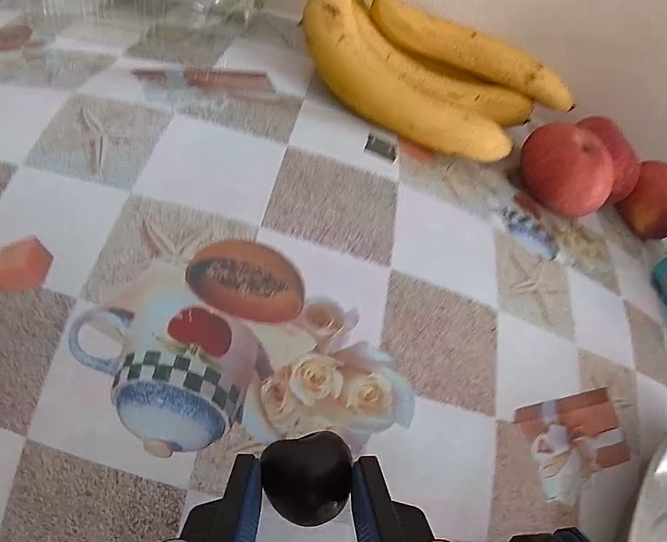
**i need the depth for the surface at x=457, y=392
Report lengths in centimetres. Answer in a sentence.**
The estimated depth of the surface at x=457, y=392 from the camera is 19.8 centimetres.

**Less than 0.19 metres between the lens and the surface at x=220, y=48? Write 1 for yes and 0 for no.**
0

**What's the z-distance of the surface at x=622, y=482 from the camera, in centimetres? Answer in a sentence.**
The surface at x=622, y=482 appears at a camera distance of 20.5 centimetres.

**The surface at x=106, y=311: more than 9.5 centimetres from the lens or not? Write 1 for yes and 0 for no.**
1

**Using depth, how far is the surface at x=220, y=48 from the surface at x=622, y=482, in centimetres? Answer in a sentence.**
distance from the surface at x=220, y=48 to the surface at x=622, y=482 is roughly 39.7 centimetres

